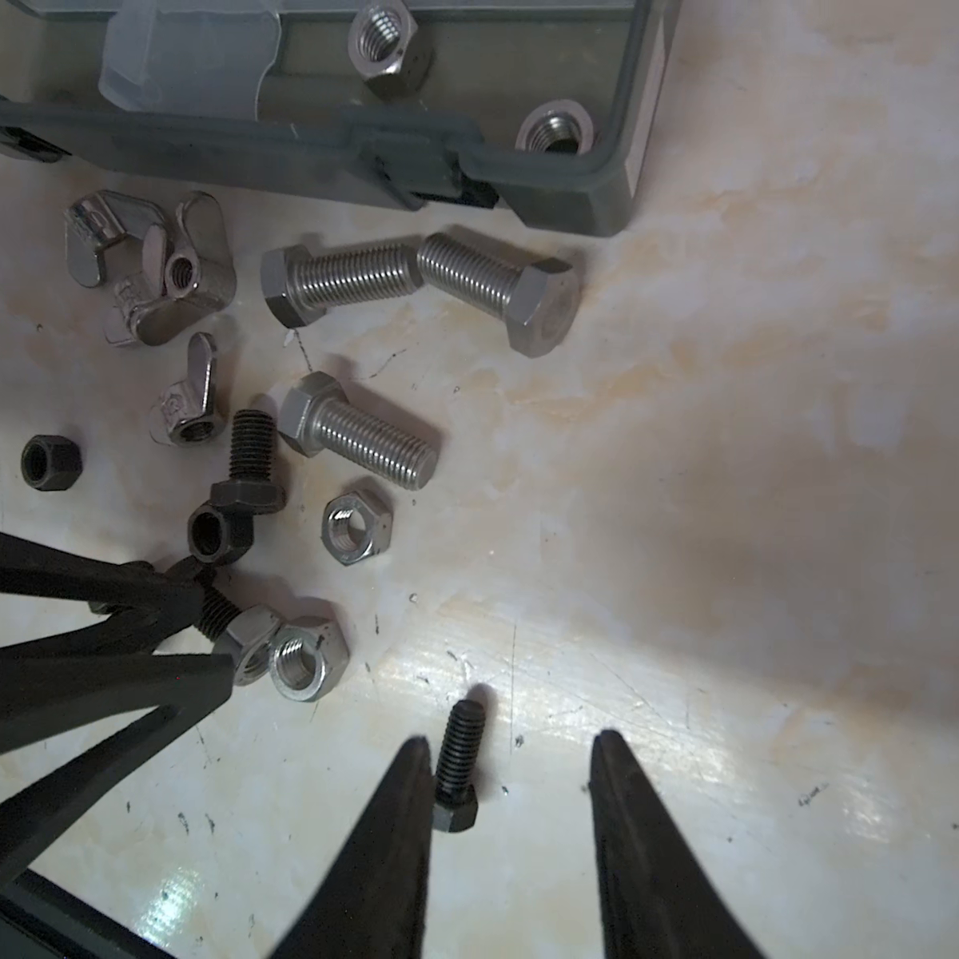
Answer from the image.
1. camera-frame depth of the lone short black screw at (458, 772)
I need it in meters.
approx. 0.167 m
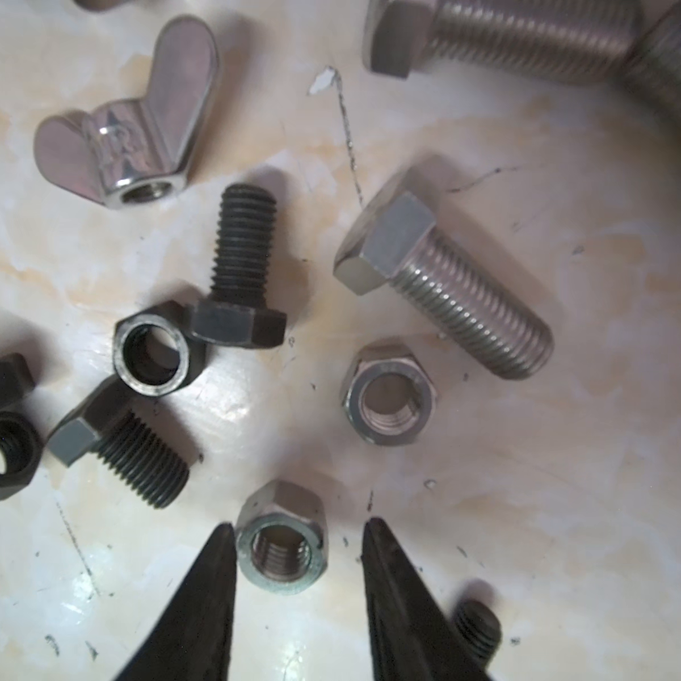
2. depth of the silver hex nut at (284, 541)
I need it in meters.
approx. 0.108 m
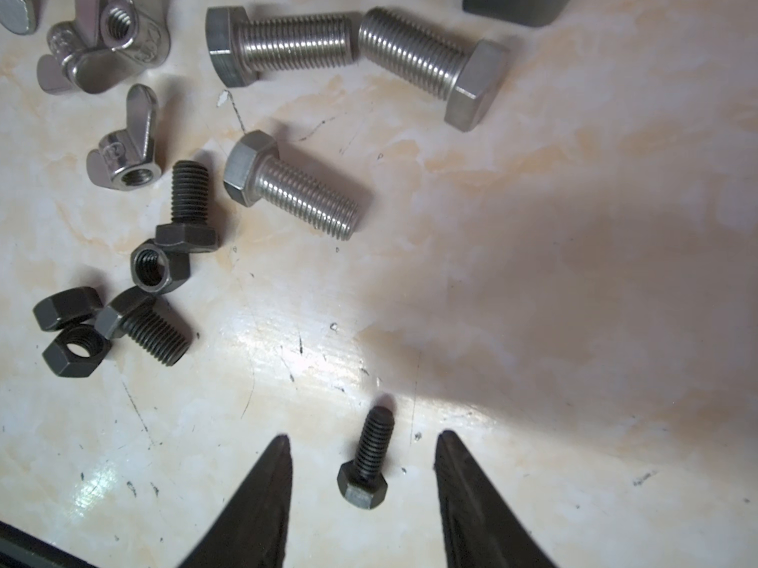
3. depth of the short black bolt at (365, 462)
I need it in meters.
approx. 0.134 m
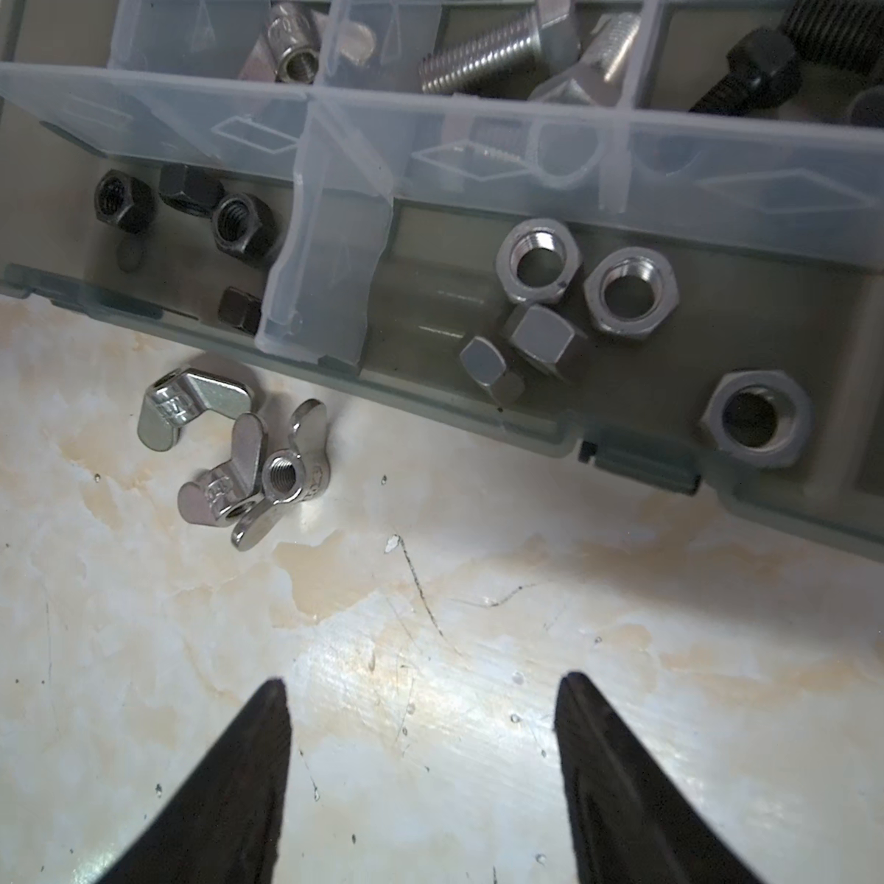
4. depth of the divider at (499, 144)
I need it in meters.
approx. 0.120 m
